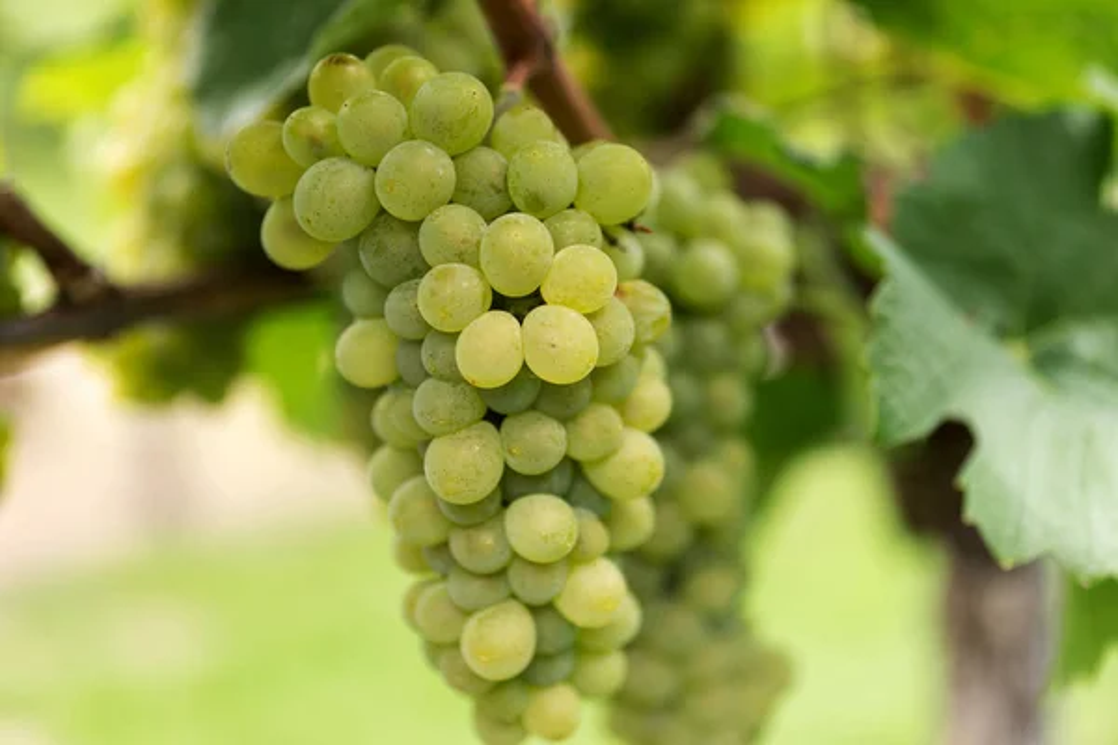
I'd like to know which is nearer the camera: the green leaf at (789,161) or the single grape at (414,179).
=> the single grape
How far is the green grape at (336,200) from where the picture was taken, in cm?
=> 29.8 centimetres
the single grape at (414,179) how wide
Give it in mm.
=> 13 millimetres
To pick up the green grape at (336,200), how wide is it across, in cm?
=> 1.3 centimetres
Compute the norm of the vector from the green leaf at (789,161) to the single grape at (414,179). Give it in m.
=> 0.156 metres
